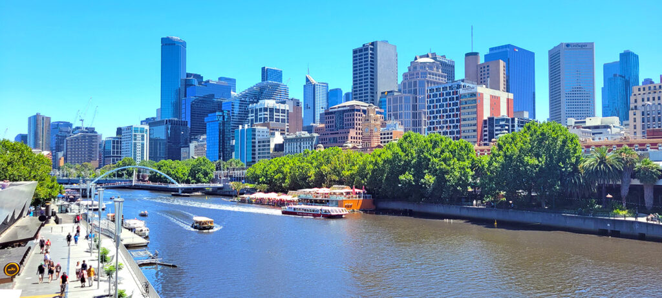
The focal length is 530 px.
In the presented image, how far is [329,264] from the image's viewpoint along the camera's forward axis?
61156 millimetres

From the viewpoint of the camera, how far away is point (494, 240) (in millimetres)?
77312

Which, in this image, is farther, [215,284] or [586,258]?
[586,258]

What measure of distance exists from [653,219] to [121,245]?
72.6m

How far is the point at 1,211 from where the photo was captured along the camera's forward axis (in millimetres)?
44156

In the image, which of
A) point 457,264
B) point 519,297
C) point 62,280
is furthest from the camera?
point 457,264

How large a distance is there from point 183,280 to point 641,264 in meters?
50.2

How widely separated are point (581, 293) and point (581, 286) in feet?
9.06

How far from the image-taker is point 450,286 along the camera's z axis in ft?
167

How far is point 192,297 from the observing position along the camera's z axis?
4653cm

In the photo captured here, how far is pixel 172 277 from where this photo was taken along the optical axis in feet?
175

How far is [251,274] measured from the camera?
55562 mm

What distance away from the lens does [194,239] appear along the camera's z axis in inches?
3118

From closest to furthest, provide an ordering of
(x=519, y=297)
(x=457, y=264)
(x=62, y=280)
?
1. (x=62, y=280)
2. (x=519, y=297)
3. (x=457, y=264)

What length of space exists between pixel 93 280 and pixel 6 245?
52.7ft

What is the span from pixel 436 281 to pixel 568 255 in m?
22.8

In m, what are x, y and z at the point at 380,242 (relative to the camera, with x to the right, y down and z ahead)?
(7.13, 13.41, 76.75)

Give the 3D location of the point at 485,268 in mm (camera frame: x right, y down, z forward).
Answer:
(16935, 13136, 58500)

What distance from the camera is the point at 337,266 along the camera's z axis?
59812 millimetres

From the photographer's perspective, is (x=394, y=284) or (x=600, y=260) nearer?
(x=394, y=284)

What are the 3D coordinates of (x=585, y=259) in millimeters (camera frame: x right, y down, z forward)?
(30195, 13122, 63219)

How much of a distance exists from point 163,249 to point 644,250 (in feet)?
203

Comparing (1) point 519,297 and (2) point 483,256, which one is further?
(2) point 483,256
